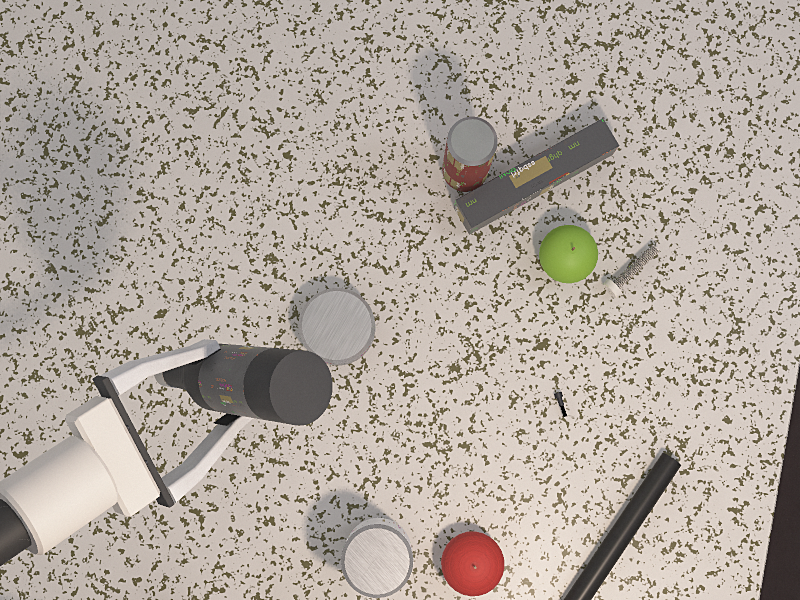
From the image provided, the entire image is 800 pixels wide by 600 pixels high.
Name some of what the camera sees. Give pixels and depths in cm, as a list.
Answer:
- can (337, 326): 128.2 cm

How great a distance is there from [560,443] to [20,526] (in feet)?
2.072

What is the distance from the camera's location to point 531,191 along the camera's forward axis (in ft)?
4.243

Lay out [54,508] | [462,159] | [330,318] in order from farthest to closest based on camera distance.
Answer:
[330,318] > [462,159] > [54,508]

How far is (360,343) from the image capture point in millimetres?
1280

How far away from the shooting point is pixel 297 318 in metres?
1.318

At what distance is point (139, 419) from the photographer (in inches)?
51.32

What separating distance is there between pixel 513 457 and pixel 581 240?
0.254 m

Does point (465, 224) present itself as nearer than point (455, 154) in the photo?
No

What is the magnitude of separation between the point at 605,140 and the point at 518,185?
0.365 feet

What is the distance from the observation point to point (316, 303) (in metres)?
1.285

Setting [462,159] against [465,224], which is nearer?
[462,159]

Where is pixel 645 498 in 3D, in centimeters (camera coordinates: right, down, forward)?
(26.9, 21.8, 127.0)

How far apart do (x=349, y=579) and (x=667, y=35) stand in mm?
722

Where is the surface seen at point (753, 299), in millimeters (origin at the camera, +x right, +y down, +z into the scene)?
(404, -1, 1323)

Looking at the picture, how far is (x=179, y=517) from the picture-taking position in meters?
1.290

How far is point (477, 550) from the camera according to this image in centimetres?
122.9

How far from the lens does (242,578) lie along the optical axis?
4.208 ft
